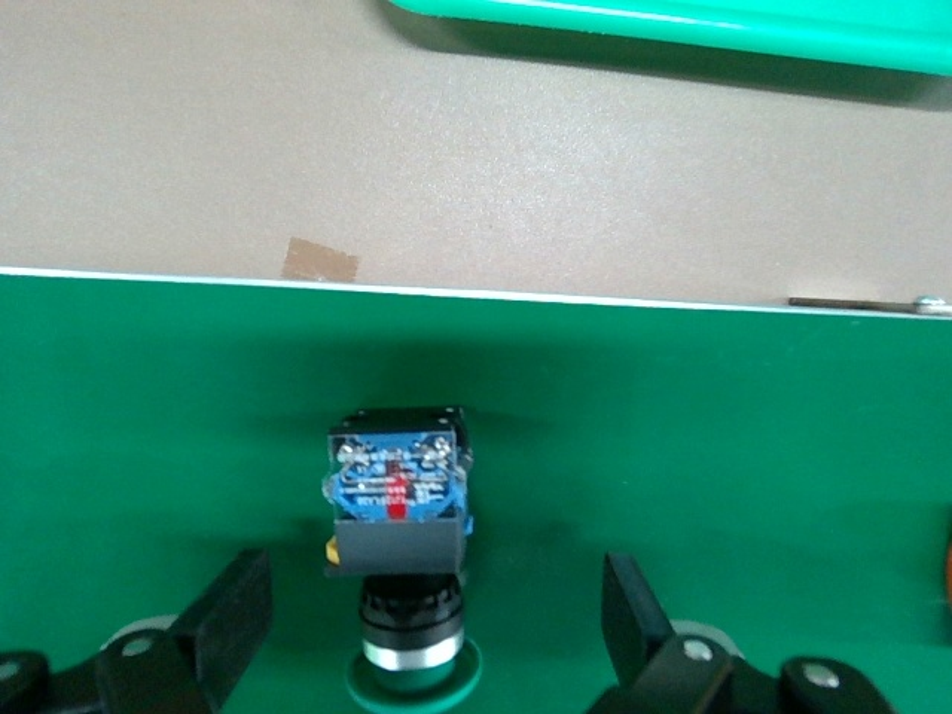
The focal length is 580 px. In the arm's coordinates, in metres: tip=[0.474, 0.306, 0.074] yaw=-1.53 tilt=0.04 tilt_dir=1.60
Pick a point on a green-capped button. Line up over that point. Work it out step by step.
Green-capped button: at (396, 506)
Spot straight below the gripper: (441, 568)
Gap right in the picture ≈ -0.008 m
Gap up in the picture ≈ 0.027 m
Picture right, in the arm's axes = (cos(yaw), sin(yaw)) = (cos(-1.53), sin(-1.53)) = (0.041, -0.999)
Picture up, in the arm's axes = (-sin(yaw), cos(yaw)) = (0.999, 0.041)
Move = gap right * picture right + gap up * picture up = -0.008 * (0.041, -0.999) + 0.027 * (0.999, 0.041) = (0.027, 0.009) m
Target = tip + move = (0.474, 0.306) + (0.027, 0.009) = (0.501, 0.315) m
Length of the move = sqrt(0.027^2 + 0.009^2) = 0.028 m
Lined up before the move (within 0.02 m)? 0.028 >= 0.02, so no
